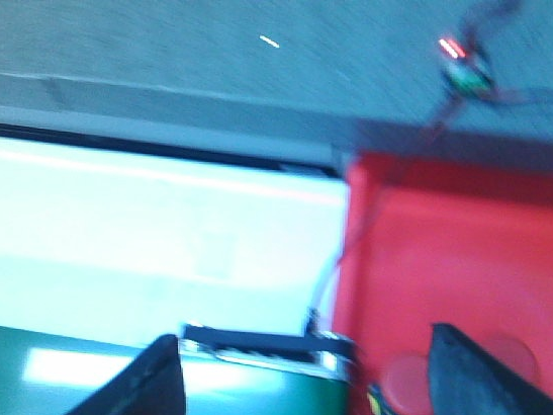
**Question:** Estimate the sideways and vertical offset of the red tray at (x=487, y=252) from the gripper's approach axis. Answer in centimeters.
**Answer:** Move the gripper 15cm to the right and 9cm down.

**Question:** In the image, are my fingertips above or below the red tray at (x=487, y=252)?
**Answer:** In the image, the fingertips are below the red tray at (x=487, y=252).

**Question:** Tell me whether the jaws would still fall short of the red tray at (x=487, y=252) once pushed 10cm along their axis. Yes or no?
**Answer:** Yes

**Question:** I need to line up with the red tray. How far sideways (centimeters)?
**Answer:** Approximately 15cm to the right.

